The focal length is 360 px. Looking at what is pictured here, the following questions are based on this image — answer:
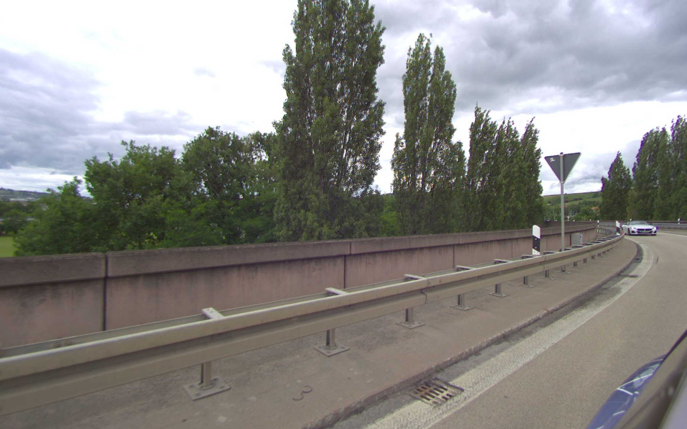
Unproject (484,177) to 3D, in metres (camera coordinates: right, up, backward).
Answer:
(14.22, 3.59, -36.49)

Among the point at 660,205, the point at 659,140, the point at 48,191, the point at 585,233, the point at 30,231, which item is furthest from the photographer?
the point at 659,140

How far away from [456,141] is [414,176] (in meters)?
4.33

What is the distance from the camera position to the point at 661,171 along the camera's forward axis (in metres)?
65.6

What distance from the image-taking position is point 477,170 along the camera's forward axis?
118 feet

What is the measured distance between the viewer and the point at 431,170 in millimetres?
26138

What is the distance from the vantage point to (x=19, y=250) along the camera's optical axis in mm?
20408

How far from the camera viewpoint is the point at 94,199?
769 inches

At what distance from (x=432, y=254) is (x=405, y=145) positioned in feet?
71.8

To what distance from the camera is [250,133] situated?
31.0 metres

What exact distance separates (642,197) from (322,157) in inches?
2915

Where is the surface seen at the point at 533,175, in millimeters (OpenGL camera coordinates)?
(27582, 5405, -52660)

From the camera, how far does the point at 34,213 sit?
2183 cm

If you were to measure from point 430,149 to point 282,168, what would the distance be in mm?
13357

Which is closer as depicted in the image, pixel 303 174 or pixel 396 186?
pixel 303 174

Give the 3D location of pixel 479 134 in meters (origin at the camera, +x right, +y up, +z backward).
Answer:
(14.13, 8.00, -37.73)

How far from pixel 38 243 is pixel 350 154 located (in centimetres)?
1693

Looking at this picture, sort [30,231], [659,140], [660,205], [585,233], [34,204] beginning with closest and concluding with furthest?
1. [585,233]
2. [30,231]
3. [34,204]
4. [660,205]
5. [659,140]

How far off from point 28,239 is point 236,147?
14.5 m

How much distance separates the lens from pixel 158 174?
2368cm

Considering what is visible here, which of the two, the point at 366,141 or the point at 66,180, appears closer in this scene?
the point at 366,141

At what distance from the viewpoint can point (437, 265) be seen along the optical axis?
6875 mm

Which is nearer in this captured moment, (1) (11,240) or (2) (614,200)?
(1) (11,240)
